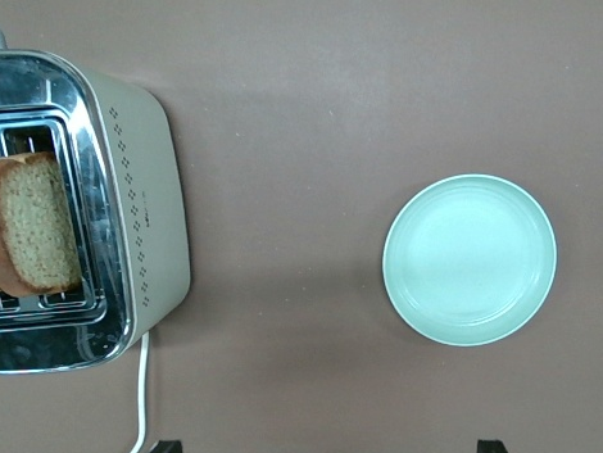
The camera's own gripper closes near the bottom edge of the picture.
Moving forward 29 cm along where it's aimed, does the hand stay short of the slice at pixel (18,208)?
No

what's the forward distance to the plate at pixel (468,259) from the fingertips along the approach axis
42.0 cm

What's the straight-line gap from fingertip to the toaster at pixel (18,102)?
35.8 cm

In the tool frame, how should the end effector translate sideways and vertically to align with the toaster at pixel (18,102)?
Left by 24.2 cm, up by 16.2 cm

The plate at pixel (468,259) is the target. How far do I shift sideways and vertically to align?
Right by 13.2 cm, up by 2.9 cm

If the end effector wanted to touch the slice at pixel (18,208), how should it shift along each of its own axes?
Left by 23.6 cm, up by 8.4 cm, forward by 19.5 cm

